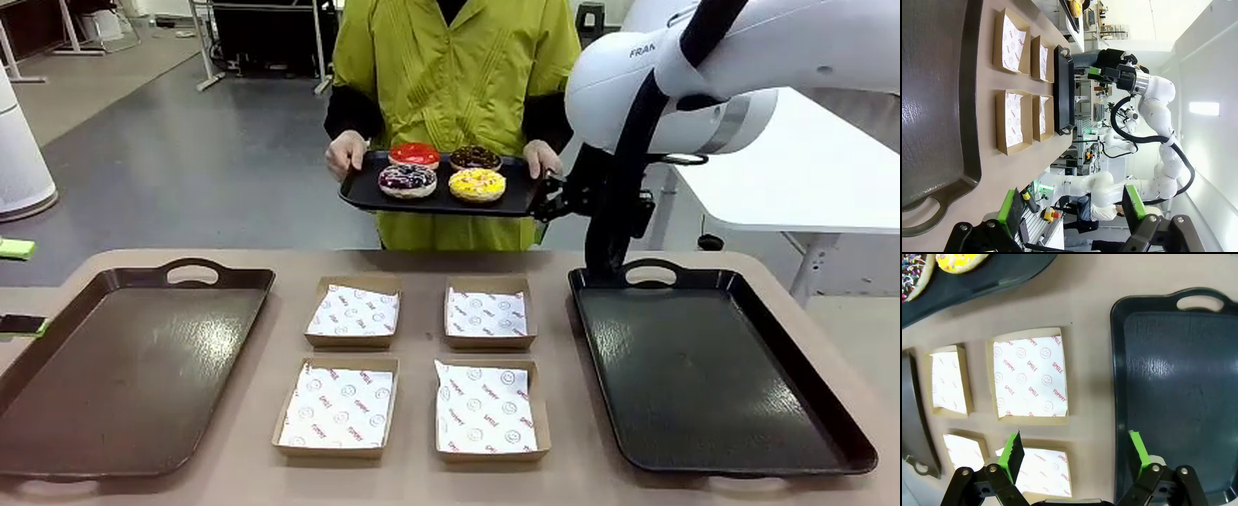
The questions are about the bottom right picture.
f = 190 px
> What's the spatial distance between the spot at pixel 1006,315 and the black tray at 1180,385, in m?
Estimated: 0.307 metres.
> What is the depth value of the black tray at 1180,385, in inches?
Somewhere near 10.2 inches.
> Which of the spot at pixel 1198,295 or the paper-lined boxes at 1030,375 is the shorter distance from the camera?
The spot at pixel 1198,295 is closest.
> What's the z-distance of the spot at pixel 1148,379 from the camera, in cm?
Estimated at 26.9 centimetres.
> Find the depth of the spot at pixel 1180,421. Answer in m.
The spot at pixel 1180,421 sits about 0.267 metres away.
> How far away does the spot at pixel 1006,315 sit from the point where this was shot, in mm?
304 millimetres.
